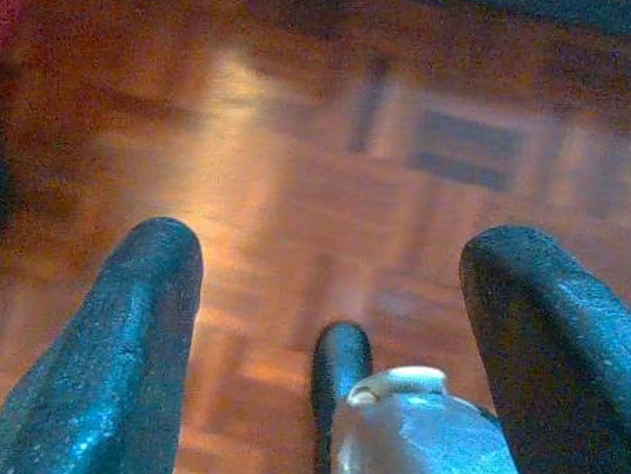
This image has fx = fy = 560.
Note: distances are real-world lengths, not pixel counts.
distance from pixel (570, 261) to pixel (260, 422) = 0.631 m
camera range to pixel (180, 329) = 0.083 m
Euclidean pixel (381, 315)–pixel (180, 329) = 0.601 m
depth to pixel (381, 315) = 0.670 m
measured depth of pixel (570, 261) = 0.083 m
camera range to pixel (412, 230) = 0.673 m
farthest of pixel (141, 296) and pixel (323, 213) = pixel (323, 213)
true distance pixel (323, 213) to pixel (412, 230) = 0.108 m
